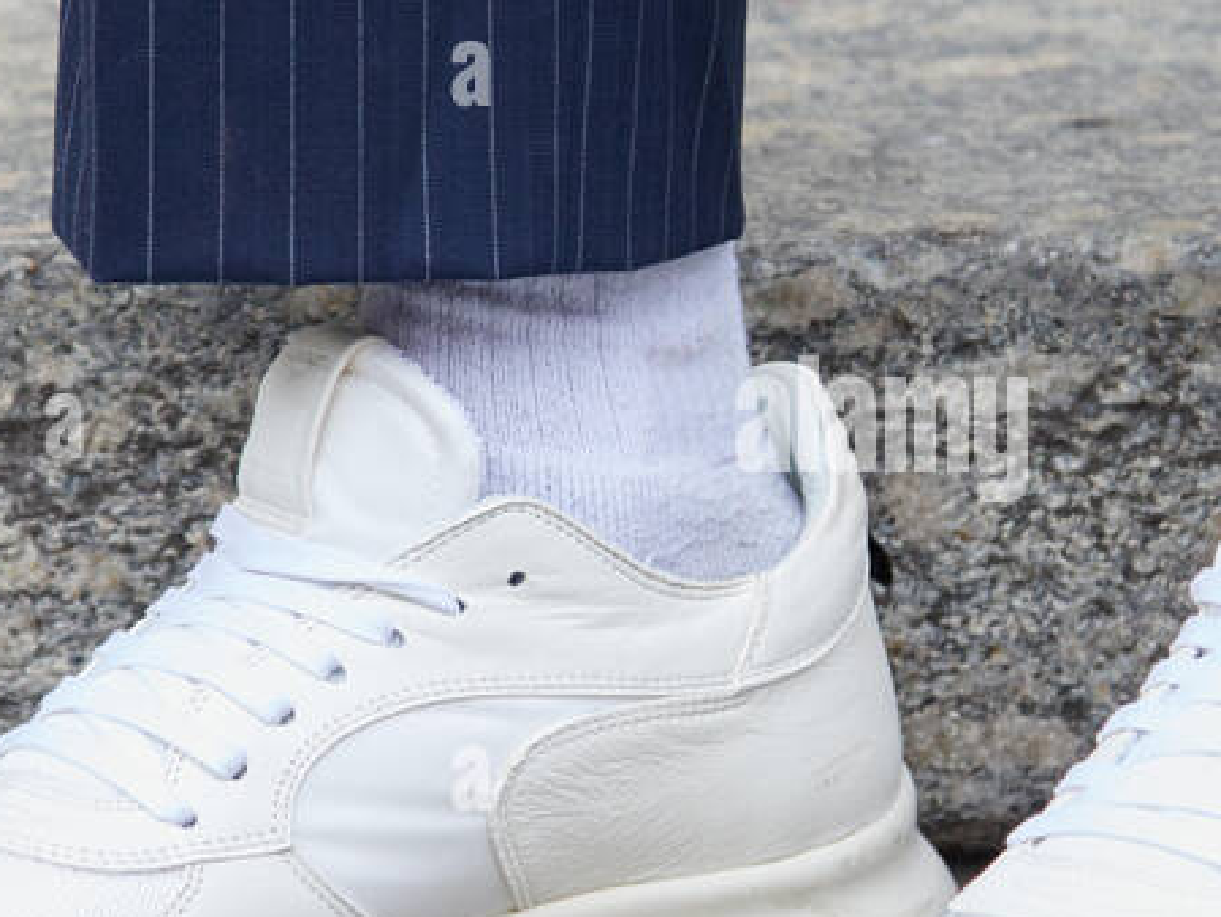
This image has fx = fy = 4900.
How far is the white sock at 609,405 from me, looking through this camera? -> It's about 101.0 cm away.
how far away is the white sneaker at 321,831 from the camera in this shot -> Roughly 97.9 cm.
